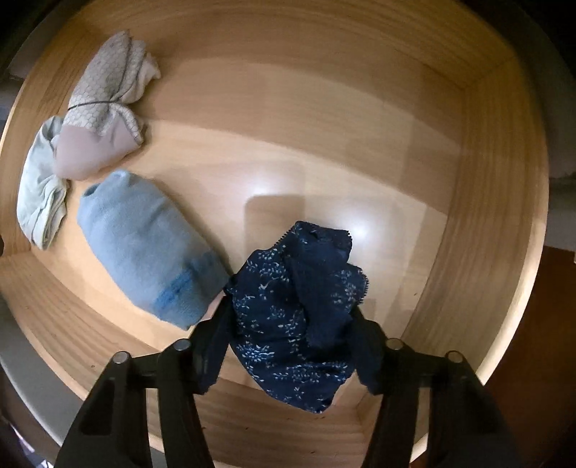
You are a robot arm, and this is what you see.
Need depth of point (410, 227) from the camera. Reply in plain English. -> From the viewpoint of this photo, point (410, 227) is 10.7 centimeters away.
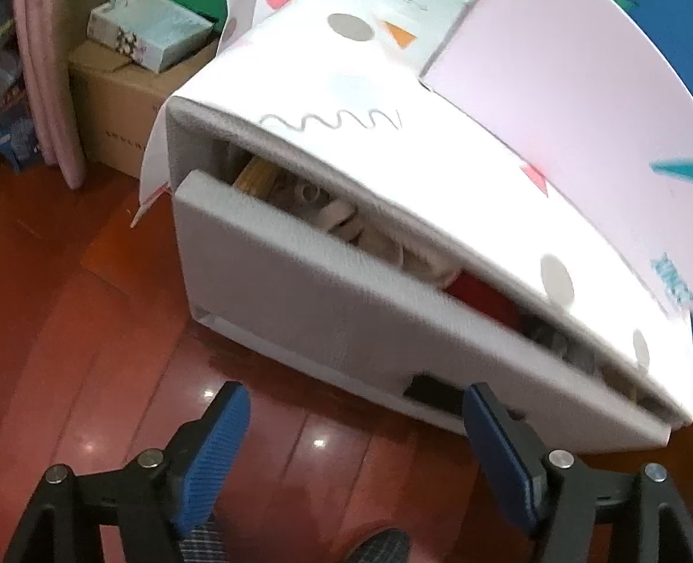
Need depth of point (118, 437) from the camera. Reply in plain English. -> From the viewpoint of this photo, point (118, 437) is 41.9 centimeters away.
